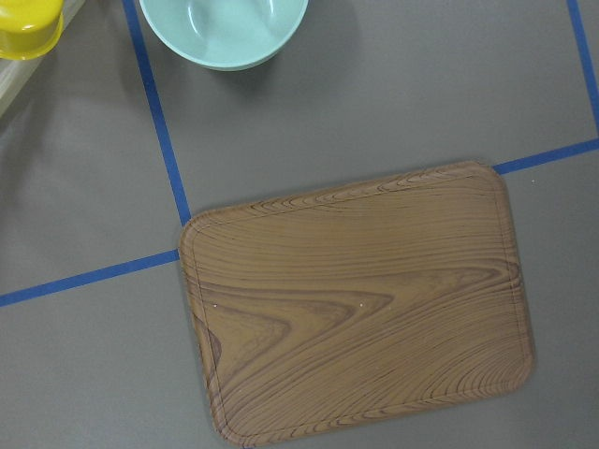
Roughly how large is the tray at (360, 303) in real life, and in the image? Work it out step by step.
Physical size ≈ 29.8 cm
Edge pixels: (198, 335), (520, 273)
Size in the image = √((520 − 198)² + (335 − 273)²) = 328 px
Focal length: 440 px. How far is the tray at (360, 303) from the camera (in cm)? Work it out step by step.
Depth = focal length × physical size / size in the image = 440 × 29.8 / 328 = 40.0 cm
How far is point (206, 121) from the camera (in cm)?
39.6
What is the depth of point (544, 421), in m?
0.410
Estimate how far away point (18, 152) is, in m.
0.388
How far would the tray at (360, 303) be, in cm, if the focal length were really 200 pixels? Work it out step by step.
Depth = focal length × physical size / size in the image = 200 × 29.8 / 328 = 18.2 cm
